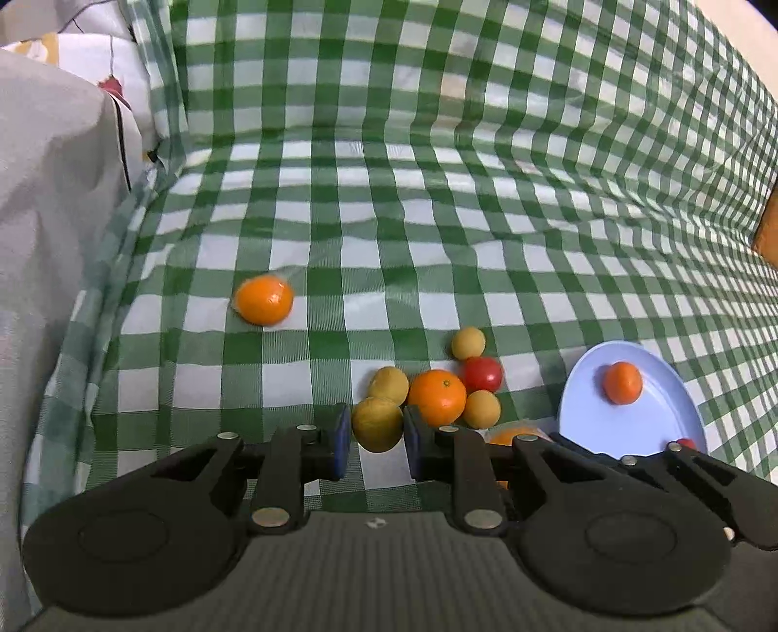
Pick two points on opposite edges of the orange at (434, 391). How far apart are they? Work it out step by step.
True size ≈ 3.7 cm
Edges: (418, 375), (458, 417)
Apparent size = √((458 − 418)² + (417 − 375)²) = 58 px
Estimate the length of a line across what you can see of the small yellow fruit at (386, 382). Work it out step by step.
True size ≈ 2.4 cm
Edges: (372, 378), (408, 390)
Apparent size = √((408 − 372)² + (390 − 378)²) = 38 px
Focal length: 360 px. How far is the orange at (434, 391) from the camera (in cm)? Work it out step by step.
Distance = focal length × true size ÷ apparent size = 360 × 3.7 ÷ 58 = 23.0 cm
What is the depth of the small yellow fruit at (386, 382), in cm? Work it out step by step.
Distance = focal length × true size ÷ apparent size = 360 × 2.4 ÷ 38 = 22.7 cm
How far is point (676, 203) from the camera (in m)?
0.50
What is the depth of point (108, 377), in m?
0.20
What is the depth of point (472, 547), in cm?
5.1
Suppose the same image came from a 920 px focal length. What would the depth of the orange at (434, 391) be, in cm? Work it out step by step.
Distance = focal length × true size ÷ apparent size = 920 × 3.7 ÷ 58 = 58.7 cm
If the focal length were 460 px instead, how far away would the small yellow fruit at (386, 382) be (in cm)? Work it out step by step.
Distance = focal length × true size ÷ apparent size = 460 × 2.4 ÷ 38 = 29.1 cm
